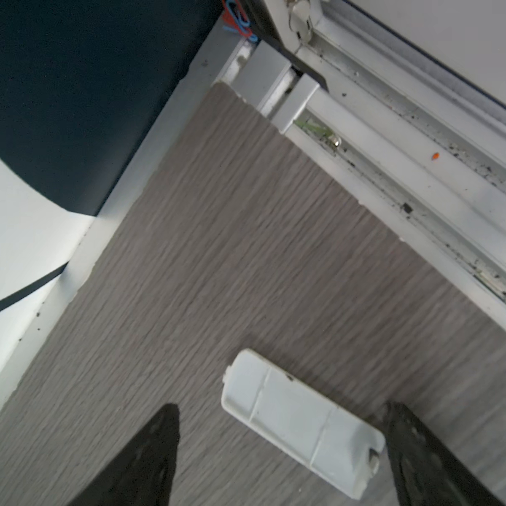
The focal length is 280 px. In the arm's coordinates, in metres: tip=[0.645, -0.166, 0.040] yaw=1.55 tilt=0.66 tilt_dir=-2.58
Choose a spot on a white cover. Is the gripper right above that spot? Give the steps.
White cover: at (301, 421)
Going straight down, the gripper lands at: (298, 398)
Error right in the picture ≈ 0.001 m
Error up in the picture ≈ -0.008 m
Picture right, in the arm's axes = (cos(yaw), sin(yaw)) = (cos(1.55), sin(1.55)) = (0.021, 1.000)
Picture up, in the arm's axes = (-sin(yaw), cos(yaw)) = (-1.000, 0.021)
Move = error right × picture right + error up × picture up = 0.001 × (0.021, 1.000) + (-0.008) × (-1.000, 0.021) = (0.008, 0.001) m
Target = tip + move = (0.645, -0.166) + (0.008, 0.001) = (0.653, -0.165) m
Length of the move = √(0.008² + 0.001²) = 0.008 m
Lined up (within 0.02 m)? 0.008 < 0.02, so yes
